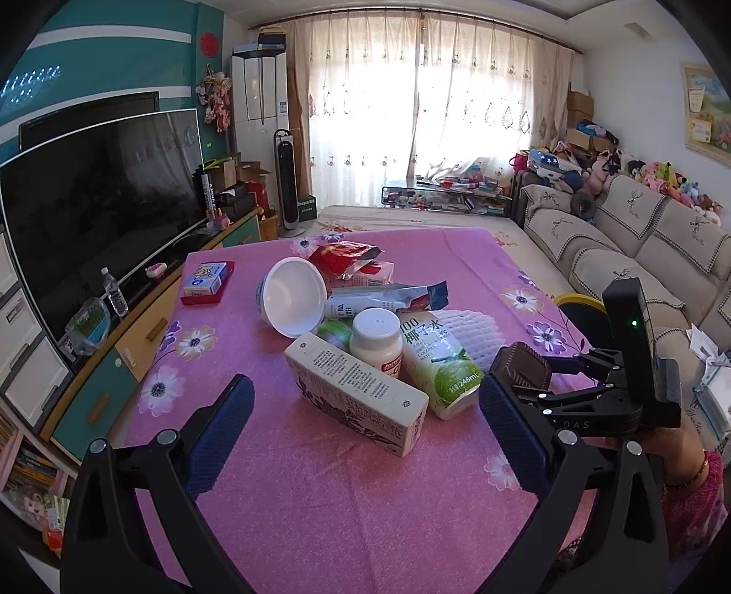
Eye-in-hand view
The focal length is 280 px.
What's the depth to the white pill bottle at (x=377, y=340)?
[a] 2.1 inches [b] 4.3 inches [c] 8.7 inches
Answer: [c] 8.7 inches
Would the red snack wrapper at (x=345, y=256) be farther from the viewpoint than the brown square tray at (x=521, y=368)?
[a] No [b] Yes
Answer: [b] Yes
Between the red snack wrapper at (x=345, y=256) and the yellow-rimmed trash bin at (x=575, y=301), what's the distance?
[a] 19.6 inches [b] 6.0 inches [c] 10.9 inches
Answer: [a] 19.6 inches
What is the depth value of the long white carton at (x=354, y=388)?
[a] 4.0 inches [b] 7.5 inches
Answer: [b] 7.5 inches
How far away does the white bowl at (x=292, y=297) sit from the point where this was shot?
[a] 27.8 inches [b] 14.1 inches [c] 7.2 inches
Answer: [b] 14.1 inches
